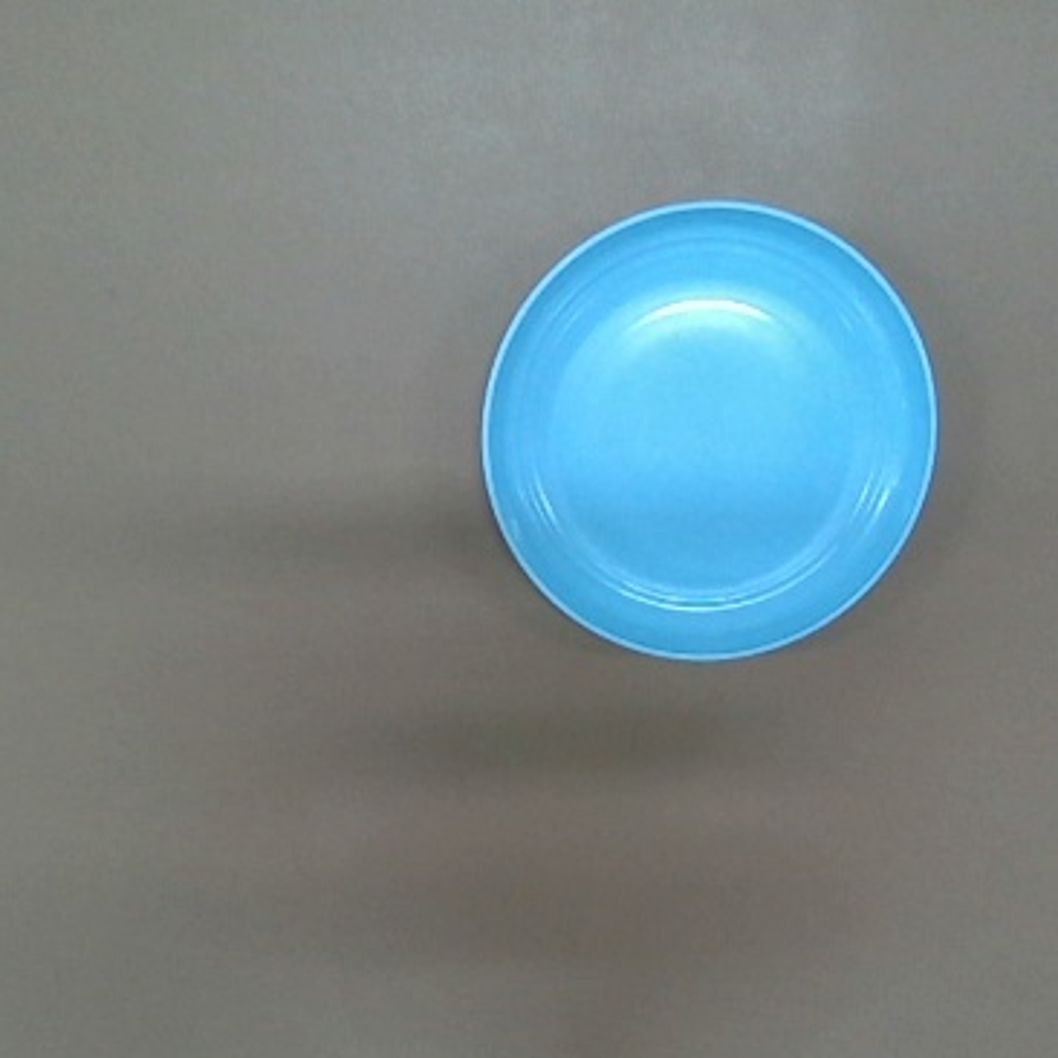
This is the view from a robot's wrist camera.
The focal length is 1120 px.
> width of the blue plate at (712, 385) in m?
0.195
